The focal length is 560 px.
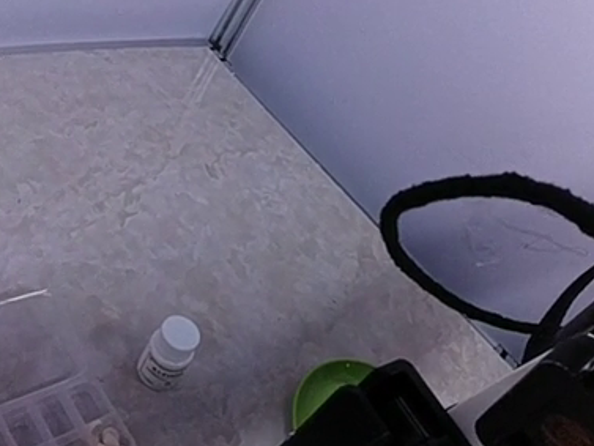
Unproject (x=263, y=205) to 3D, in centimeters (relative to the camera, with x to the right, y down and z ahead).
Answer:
(-3.7, -1.9, 62.6)

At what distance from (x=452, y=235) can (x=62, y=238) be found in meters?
0.504

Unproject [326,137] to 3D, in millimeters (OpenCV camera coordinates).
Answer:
(44, -127, 829)

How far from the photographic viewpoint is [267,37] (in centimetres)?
85.4

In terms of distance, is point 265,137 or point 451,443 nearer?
point 451,443

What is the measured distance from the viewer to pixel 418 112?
0.732 meters

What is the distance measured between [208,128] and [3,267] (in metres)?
0.337

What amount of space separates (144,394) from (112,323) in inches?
2.52

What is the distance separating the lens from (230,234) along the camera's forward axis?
22.36 inches

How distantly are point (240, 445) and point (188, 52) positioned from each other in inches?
22.44

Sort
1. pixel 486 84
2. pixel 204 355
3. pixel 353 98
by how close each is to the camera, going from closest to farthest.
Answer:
pixel 204 355, pixel 486 84, pixel 353 98

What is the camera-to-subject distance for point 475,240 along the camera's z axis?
0.721 m

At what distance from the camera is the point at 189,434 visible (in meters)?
0.390

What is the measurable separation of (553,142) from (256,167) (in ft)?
1.205

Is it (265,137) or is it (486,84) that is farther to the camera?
(265,137)

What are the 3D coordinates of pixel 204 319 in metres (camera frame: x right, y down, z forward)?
(-0.081, 0.082, 0.474)

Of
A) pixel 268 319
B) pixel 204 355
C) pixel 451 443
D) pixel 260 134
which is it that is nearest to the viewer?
pixel 451 443

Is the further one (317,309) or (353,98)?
(353,98)

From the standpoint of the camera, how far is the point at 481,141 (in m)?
0.686

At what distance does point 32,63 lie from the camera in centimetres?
58.2

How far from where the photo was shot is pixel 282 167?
2.300ft

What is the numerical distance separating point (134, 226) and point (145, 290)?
7.3cm

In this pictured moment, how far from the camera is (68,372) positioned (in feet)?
1.222
